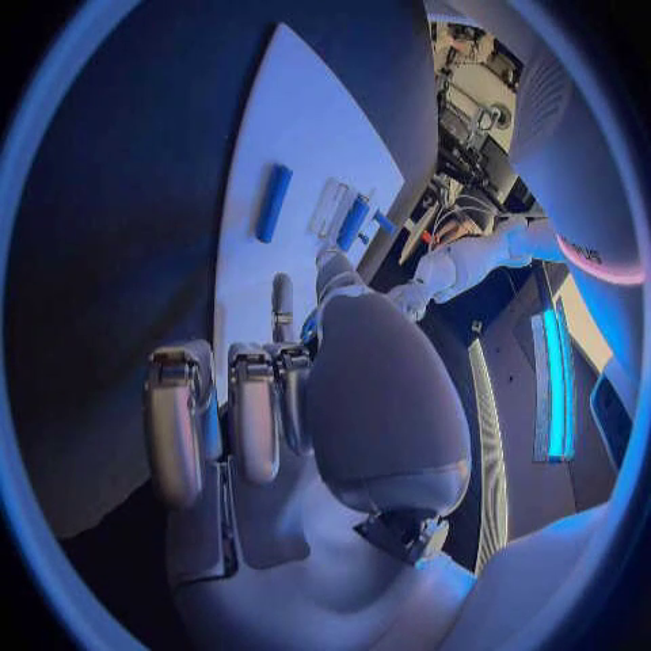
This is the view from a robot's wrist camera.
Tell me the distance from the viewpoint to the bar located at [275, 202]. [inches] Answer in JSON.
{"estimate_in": 4.8}

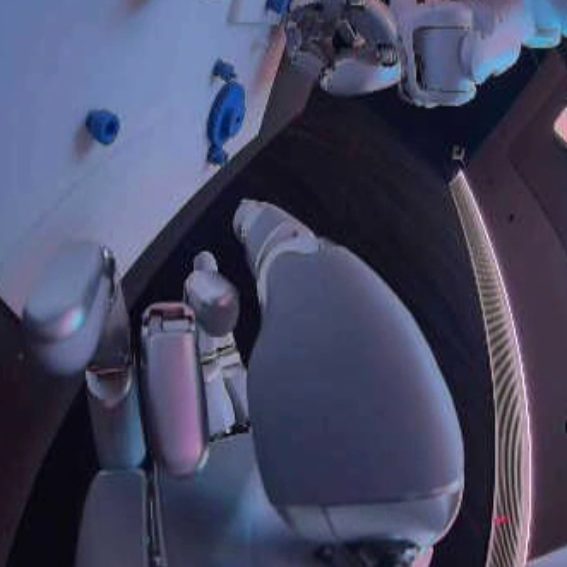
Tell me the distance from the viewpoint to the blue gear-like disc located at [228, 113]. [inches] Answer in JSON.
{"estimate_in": 8.7}

